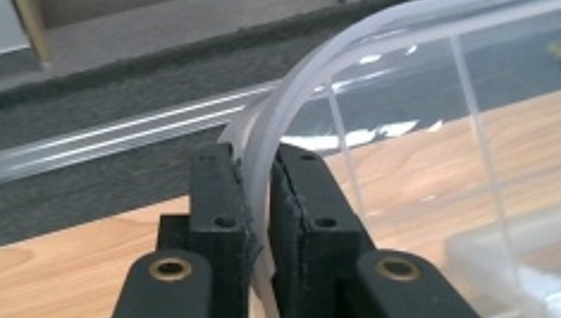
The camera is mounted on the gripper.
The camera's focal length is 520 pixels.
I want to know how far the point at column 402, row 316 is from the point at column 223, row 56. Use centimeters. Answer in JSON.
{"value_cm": 130.1}
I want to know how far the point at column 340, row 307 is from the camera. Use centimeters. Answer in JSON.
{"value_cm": 8.3}
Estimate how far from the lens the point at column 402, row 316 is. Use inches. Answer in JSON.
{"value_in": 2.6}
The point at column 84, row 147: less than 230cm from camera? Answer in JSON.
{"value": true}
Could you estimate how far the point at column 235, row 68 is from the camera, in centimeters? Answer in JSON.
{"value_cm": 129.8}
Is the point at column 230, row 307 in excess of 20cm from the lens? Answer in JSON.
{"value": false}
